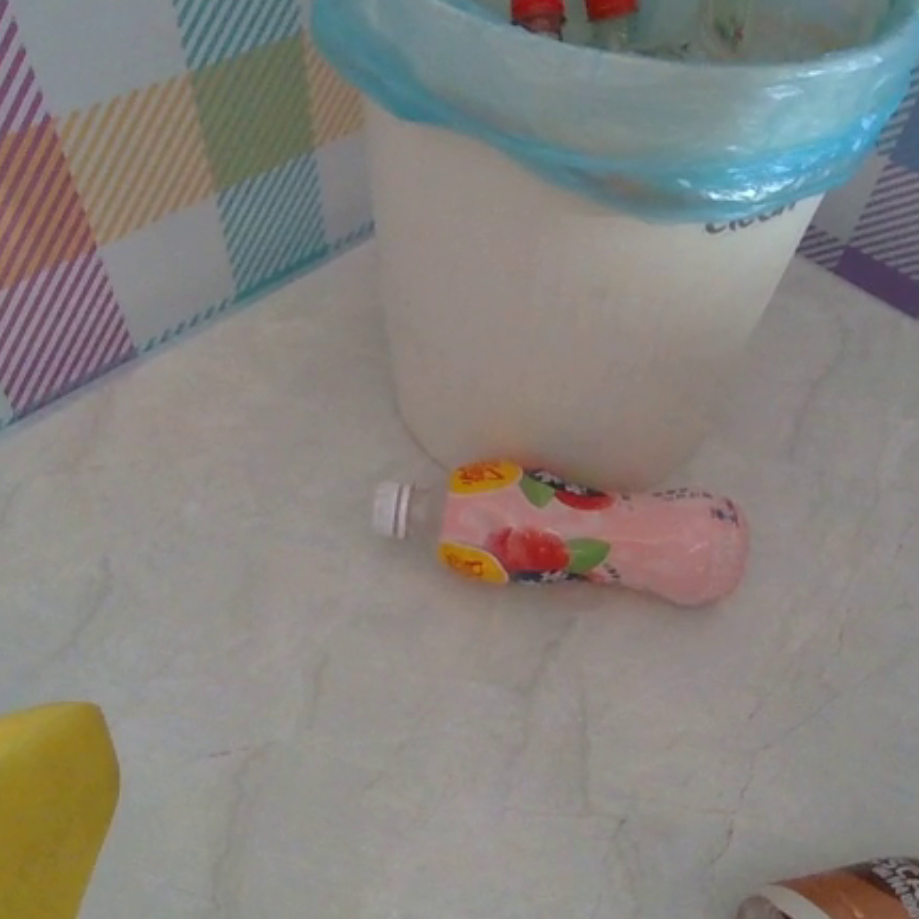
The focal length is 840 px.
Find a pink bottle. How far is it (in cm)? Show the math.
Position in the image: (508, 523)
Edges: (376, 503), (745, 560)
Apparent span = √((745 − 376)² + (560 − 503)²) = 373 px
Real span ≈ 20.4 cm
Depth = focal length × real span / apparent span = 840 × 20.4 / 373 = 45.9 cm
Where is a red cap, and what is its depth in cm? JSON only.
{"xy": [608, 1], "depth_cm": 47.8}
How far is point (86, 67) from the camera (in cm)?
46.1
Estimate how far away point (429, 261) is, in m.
0.406
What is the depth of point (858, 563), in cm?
52.4
